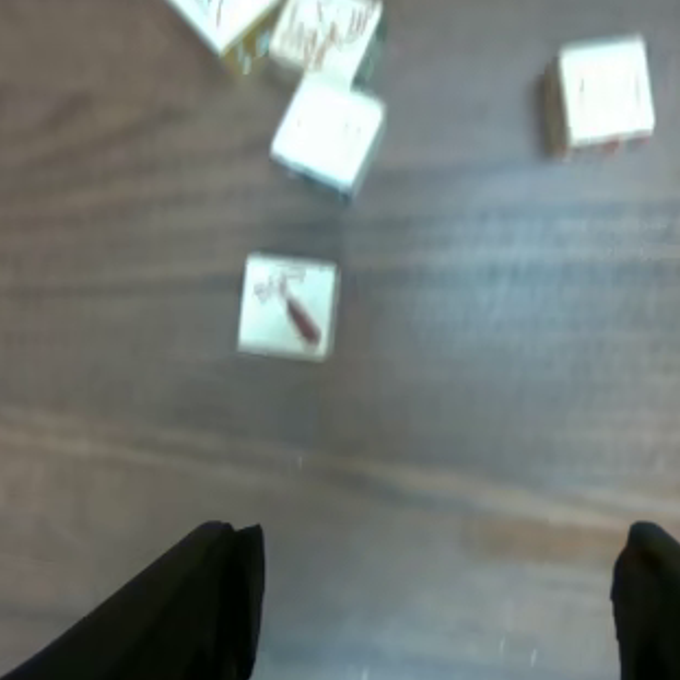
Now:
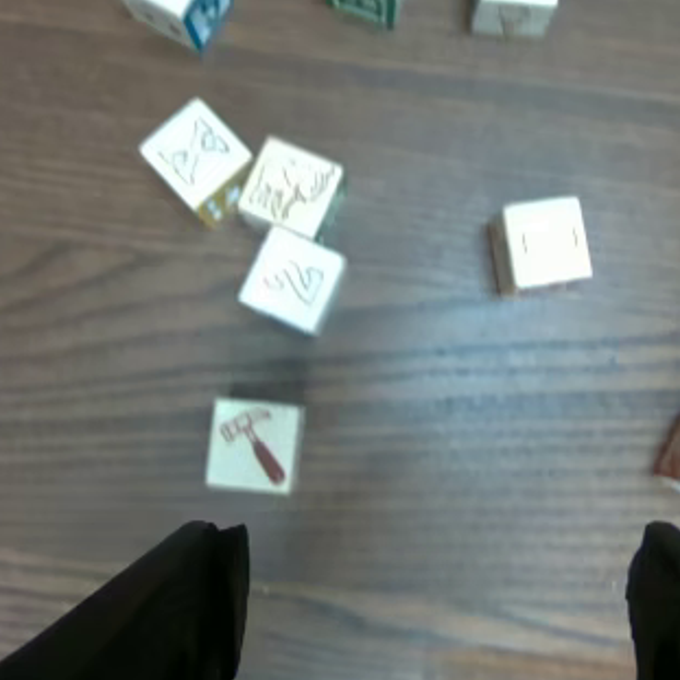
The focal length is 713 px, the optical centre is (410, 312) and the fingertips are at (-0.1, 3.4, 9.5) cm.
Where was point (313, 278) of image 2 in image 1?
[349, 131]
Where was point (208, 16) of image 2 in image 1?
out of view
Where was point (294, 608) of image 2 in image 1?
[325, 479]
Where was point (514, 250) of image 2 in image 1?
[571, 98]
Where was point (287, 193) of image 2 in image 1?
[322, 35]
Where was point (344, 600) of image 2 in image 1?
[378, 471]
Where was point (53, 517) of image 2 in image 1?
[85, 380]
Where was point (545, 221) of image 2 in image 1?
[605, 67]
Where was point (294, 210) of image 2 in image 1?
[329, 55]
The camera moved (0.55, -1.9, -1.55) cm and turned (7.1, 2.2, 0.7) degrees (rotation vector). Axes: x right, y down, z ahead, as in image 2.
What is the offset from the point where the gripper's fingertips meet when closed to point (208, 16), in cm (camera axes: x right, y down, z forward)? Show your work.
In image 1: out of view, so can't triangulate
Depth by eye ≈ 28.2 cm
Right of the camera = (x − centre x) × depth / focal length = (208 − 410) × 28.2 / 713 = -8.0 cm
Down from the camera = (y − centre y) × depth / focal length = (16 − 312) × 28.2 / 713 = -11.7 cm
Offset = (right, down, depth) − fingertips = (-8.0, -11.7, 28.2) − (-0.1, 3.4, 9.5) = (-7.9, -15.1, 18.7) cm
Would closing now pinch that exact spot? no
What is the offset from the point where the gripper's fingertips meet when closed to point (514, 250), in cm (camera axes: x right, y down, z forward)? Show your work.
In image 1: (571, 98)
Lens distortion: small
Corrected for the turn = (571, 98) rotated by (-7.1, -2.2, -0.7) degrees = (536, 191)
Shift in y = 191 − 250 = -59 px
Pixels from centre = 191 − 312 = -121 px
Depth = (focal length × move down − pixels from centre × move ahead) / shift = (713 × (-1.9) − (-121) × (-1.55)) / (-59) = (-1354.7 − 187.55) / (-59) = -1542.25 / (-59) = 26.1 cm
Right of the camera = (x − centre x) × depth / focal length = (514 − 410) × 26.1 / 713 = 3.8 cm
Down from the camera = (y − centre y) × depth / focal length = (250 − 312) × 26.1 / 713 = -2.3 cm
Offset = (right, down, depth) − fingertips = (3.8, -2.3, 26.1) − (-0.1, 3.4, 9.5) = (3.9, -5.7, 16.6) cm
Would closing now pinch that exact spot? no
